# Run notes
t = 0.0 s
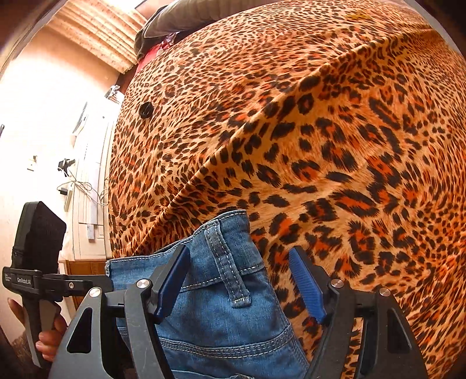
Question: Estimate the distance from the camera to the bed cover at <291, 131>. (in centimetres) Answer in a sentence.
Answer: The camera sees the bed cover at <291, 131> at a depth of 13.2 cm.

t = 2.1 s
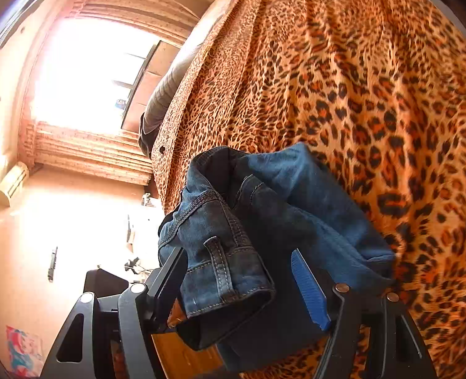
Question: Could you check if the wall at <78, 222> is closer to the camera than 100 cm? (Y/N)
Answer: N

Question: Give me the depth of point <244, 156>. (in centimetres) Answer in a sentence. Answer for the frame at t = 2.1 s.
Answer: Point <244, 156> is at a depth of 23.4 cm.

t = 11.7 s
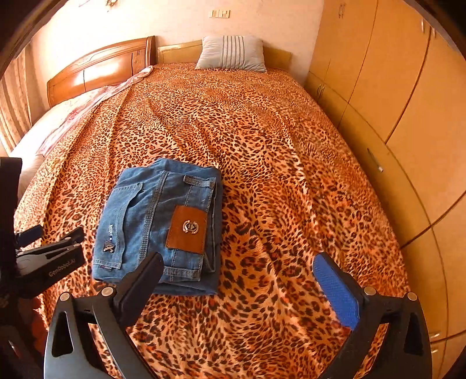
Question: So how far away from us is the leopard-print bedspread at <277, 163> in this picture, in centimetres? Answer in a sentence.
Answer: The scene depth at the leopard-print bedspread at <277, 163> is 40.7 cm.

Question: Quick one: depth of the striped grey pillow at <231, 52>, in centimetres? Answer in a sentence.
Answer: The camera sees the striped grey pillow at <231, 52> at a depth of 97.5 cm.

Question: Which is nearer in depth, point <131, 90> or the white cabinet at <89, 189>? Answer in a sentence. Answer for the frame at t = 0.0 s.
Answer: For point <131, 90> versus the white cabinet at <89, 189>, closer to the camera is point <131, 90>.

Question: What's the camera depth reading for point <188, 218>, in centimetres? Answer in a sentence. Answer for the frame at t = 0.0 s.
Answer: The image puts point <188, 218> at a depth of 15.8 cm.

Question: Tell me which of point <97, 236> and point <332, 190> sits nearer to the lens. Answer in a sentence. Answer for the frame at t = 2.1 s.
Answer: From the camera's viewpoint, the closer of point <97, 236> and point <332, 190> is point <332, 190>.

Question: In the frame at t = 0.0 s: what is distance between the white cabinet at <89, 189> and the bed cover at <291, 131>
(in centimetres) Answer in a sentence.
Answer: A straight line from the white cabinet at <89, 189> to the bed cover at <291, 131> would be 153.9 cm long.

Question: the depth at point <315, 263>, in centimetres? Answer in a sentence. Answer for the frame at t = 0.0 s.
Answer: Relative to the camera, point <315, 263> sits at a depth of 11.6 cm.

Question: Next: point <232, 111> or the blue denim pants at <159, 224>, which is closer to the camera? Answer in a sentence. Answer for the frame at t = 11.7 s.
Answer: Of point <232, 111> and the blue denim pants at <159, 224>, the lower depth value goes to the blue denim pants at <159, 224>.

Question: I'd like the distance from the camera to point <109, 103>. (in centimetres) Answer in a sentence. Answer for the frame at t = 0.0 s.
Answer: Looking through the camera, point <109, 103> is about 135.4 cm away.

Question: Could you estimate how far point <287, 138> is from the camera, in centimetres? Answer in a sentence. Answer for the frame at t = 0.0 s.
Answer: Point <287, 138> sits 13.2 cm from the camera.

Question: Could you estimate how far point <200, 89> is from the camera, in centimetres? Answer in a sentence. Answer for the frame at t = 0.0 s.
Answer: The range from the camera to point <200, 89> is 18.0 cm.

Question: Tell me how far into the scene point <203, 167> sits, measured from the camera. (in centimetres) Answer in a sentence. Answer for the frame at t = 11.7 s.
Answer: The distance from the camera to point <203, 167> is 34.4 cm.

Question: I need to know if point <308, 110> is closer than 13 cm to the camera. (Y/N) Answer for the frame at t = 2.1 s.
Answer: N

